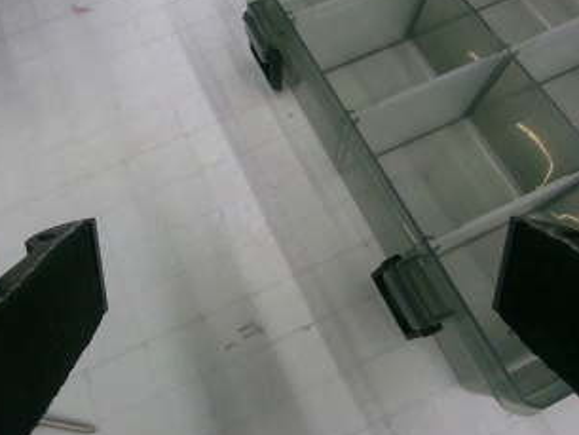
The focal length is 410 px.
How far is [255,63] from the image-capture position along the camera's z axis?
197mm

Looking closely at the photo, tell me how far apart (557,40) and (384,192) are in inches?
3.68

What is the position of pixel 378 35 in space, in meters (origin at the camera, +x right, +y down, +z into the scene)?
(0.040, -0.082, 0.188)

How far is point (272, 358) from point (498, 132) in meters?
0.13

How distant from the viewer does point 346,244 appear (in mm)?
167

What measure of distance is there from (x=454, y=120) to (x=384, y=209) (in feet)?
0.24

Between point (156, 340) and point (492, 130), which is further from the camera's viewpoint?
point (492, 130)

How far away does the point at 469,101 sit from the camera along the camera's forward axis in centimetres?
17.3

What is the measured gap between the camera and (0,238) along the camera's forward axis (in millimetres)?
166

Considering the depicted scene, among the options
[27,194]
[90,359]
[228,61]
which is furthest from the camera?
[228,61]

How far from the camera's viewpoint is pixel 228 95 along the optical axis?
7.52 inches

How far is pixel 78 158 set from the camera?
0.18 meters

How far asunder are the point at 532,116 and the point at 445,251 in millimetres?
56

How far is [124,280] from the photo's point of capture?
0.528 ft

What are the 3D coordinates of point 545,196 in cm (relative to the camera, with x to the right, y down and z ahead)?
(8.3, -0.7, 14.2)

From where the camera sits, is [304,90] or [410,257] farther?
[304,90]

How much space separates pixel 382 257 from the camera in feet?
0.54

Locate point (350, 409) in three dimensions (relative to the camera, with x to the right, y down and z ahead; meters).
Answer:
(0.021, 0.067, 0.147)

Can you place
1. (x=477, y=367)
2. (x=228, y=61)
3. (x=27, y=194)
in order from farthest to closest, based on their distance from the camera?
(x=228, y=61), (x=27, y=194), (x=477, y=367)

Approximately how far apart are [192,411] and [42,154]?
0.13m

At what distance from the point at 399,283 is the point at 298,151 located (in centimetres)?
7.5

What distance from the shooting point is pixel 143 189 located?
17.5 centimetres
